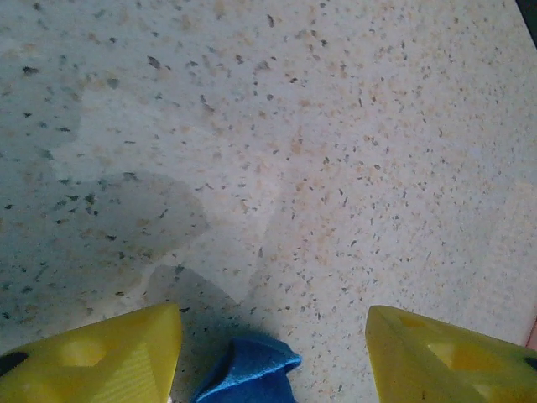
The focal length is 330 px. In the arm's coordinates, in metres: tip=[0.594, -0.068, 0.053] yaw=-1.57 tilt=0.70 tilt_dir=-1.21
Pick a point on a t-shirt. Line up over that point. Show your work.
T-shirt: at (247, 374)
Going straight down, the gripper lands at: (212, 275)
Offset right in the picture: about 0.004 m
Offset up in the picture: about -0.034 m
Picture right, in the arm's axes = (cos(yaw), sin(yaw)) = (cos(-1.57), sin(-1.57)) = (0.001, -1.000)
Picture up, in the arm's axes = (-sin(yaw), cos(yaw)) = (1.000, 0.001)
Move = offset right * picture right + offset up * picture up = 0.004 * (0.001, -1.000) + (-0.034) * (1.000, 0.001) = (-0.034, -0.004) m
Target = tip + move = (0.594, -0.068) + (-0.034, -0.004) = (0.560, -0.072) m
Length of the move = sqrt((-0.034)^2 + (-0.004)^2) = 0.034 m
Lined up already (within 0.02 m)? 0.034 >= 0.02, so no
